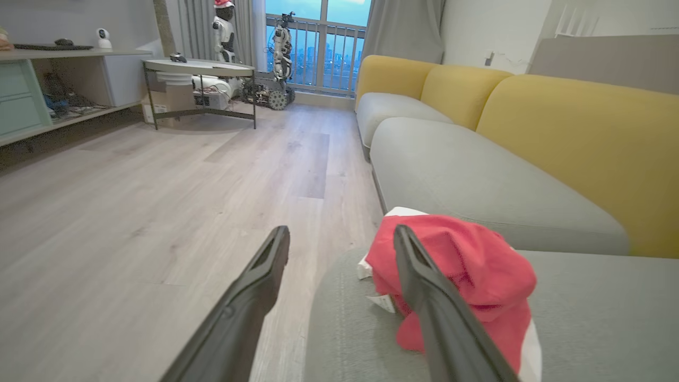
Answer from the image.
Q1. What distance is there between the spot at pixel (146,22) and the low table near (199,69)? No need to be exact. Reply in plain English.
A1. Somewhere around 1.2 m.

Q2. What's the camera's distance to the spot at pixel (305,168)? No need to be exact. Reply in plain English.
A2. Looks like 1.6 m.

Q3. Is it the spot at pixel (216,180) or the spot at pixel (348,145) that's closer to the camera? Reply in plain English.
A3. That would be the spot at pixel (216,180).

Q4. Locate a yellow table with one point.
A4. I can't see the yellow table here.

